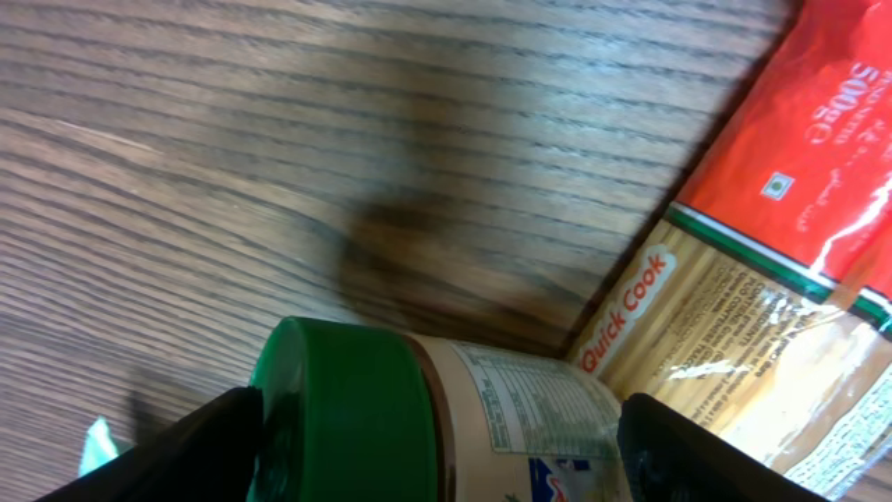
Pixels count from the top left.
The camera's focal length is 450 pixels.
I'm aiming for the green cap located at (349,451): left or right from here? I'm going with left.
